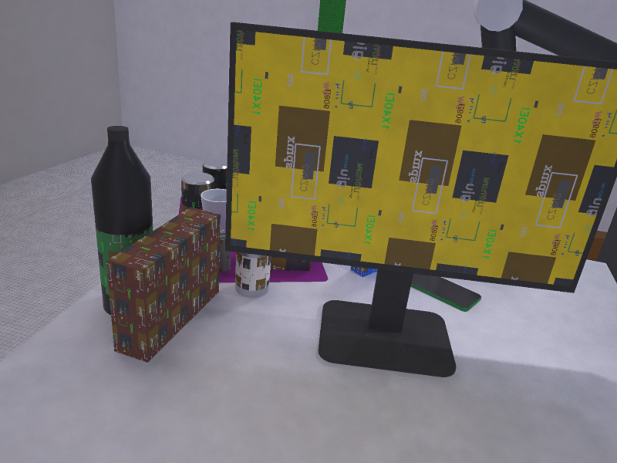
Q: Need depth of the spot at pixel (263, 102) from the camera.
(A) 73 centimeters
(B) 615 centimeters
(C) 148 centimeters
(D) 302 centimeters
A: A
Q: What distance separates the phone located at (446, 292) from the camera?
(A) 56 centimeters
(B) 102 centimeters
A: B
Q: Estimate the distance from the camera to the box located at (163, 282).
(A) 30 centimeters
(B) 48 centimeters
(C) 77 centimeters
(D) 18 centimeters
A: C
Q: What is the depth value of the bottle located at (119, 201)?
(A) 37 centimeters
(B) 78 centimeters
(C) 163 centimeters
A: B
